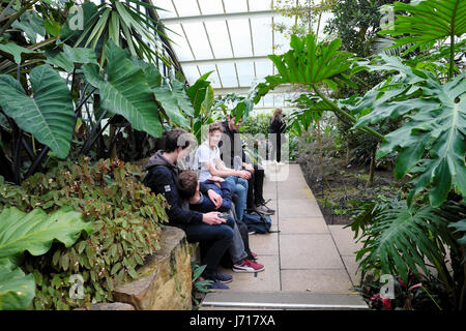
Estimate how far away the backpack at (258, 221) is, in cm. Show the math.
Opposite edges: (242, 220), (271, 220)
Actual span ≈ 36.2 cm
Span in the image = 271 - 242 = 29 px
Focal length ≈ 330 px
Depth = focal length * actual span / span in the image = 330 * 36.2 / 29 = 411.9 cm
